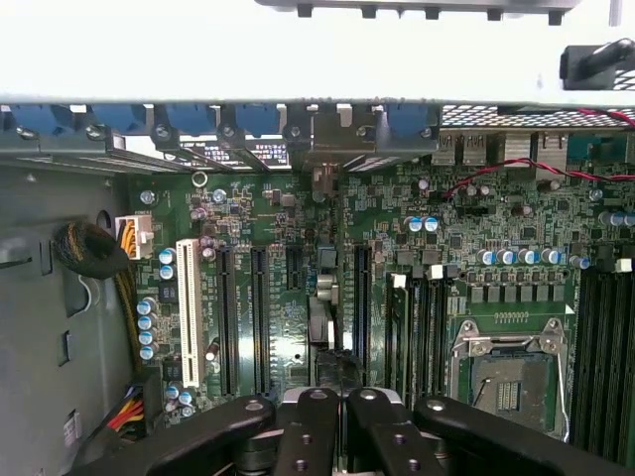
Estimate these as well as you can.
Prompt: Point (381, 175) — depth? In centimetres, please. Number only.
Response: 23.2

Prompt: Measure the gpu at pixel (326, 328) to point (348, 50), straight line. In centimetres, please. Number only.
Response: 12.1

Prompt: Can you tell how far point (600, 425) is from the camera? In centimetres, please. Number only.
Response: 25.4

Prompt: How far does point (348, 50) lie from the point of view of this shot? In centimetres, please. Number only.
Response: 7.9

